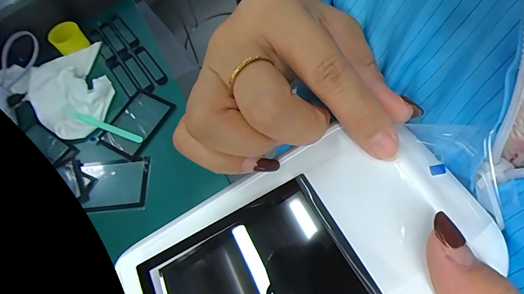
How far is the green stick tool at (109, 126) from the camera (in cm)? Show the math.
Edges: (75, 114), (142, 141)
Real size across the view ≈ 8.5 cm
Size in pixels = sqrt((142 - 75)^2 + (141 - 114)^2) = 72 px
Focal length ≈ 340 px
Distance = focal length * real size / size in pixels = 340 * 8.5 / 72 = 40.1 cm
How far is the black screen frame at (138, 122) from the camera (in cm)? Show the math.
Edges: (159, 96), (114, 152)
Real size across the view ≈ 8.3 cm
Size in pixels = sqrt((159 - 114)^2 + (152 - 96)^2) = 72 px
Distance = focal length * real size / size in pixels = 340 * 8.3 / 72 = 39.2 cm
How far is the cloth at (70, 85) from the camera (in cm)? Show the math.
Edges: (34, 112), (111, 81)
Real size across the view ≈ 10.1 cm
Size in pixels = sqrt((111 - 34)^2 + (112 - 81)^2) = 83 px
Distance = focal length * real size / size in pixels = 340 * 10.1 / 83 = 41.4 cm
